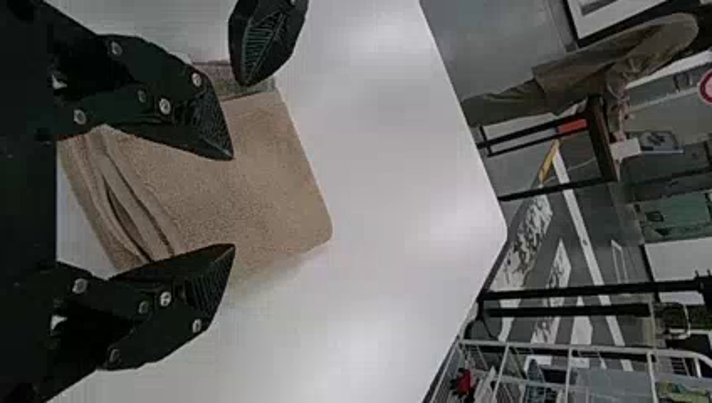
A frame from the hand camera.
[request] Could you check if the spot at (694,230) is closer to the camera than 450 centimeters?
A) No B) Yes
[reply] A) No
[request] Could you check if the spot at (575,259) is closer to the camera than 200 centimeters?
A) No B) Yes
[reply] A) No
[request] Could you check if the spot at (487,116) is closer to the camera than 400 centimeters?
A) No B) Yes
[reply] B) Yes
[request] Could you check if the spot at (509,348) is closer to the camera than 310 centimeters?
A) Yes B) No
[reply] A) Yes
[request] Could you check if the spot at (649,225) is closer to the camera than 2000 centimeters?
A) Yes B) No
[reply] A) Yes
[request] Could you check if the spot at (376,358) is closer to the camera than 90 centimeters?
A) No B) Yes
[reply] B) Yes
